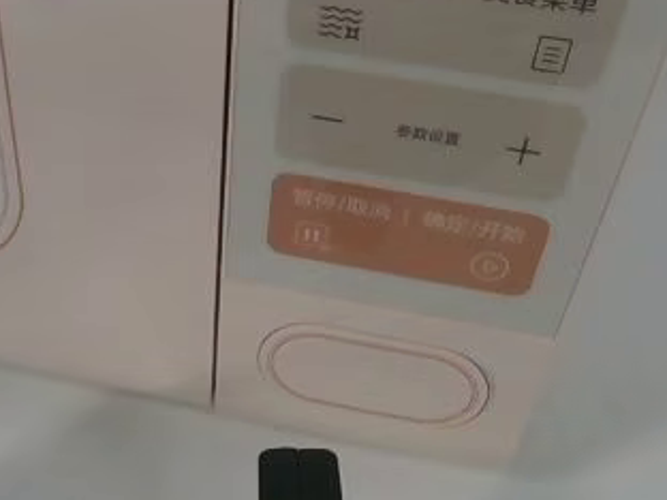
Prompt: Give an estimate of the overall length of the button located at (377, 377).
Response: 5.6 cm

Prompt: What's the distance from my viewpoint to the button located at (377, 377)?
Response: 20.8 cm

